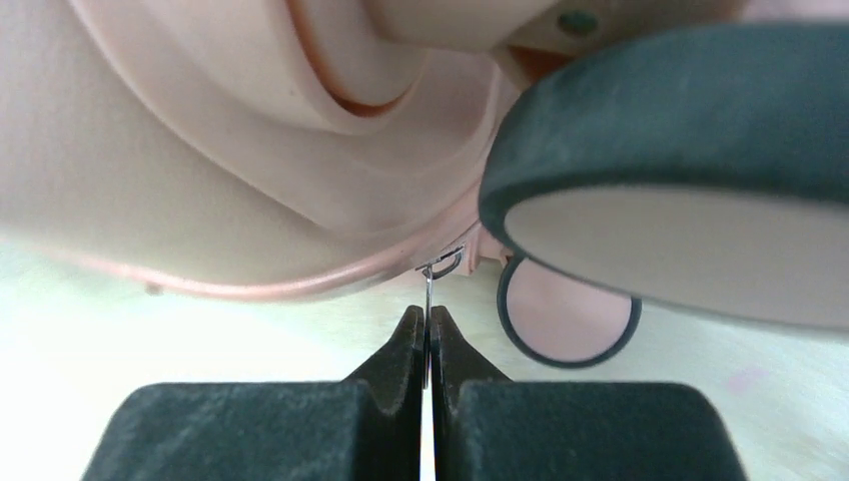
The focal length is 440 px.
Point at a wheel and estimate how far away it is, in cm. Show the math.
Location: (570, 321)
Edges: (497, 297), (625, 344)
Size in the image = sqrt((625 - 497)^2 + (344 - 297)^2) = 136 px
Physical size ≈ 6.4 cm
Distance = focal length * physical size / size in the image = 440 * 6.4 / 136 = 20.7 cm
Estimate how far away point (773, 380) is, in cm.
19.4
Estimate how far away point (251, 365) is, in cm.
24.0
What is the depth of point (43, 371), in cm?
26.4
